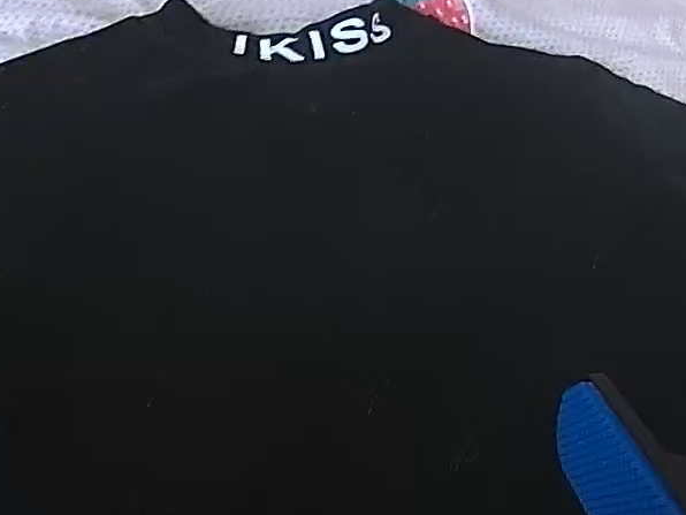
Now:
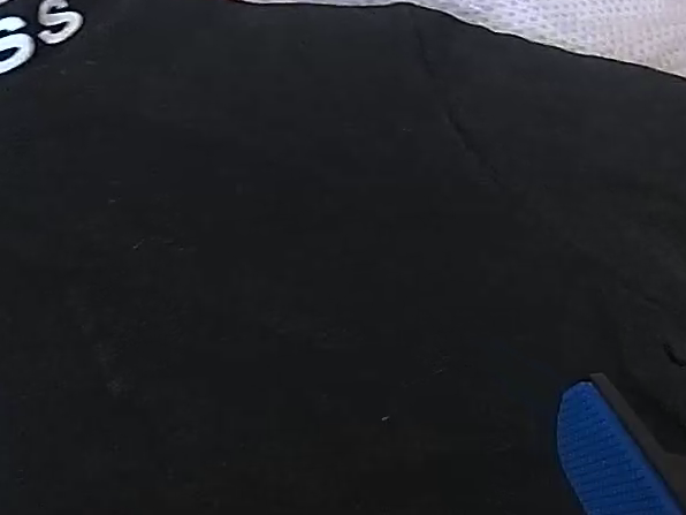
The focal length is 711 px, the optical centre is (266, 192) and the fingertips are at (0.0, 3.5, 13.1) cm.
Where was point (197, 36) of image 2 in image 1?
[465, 56]
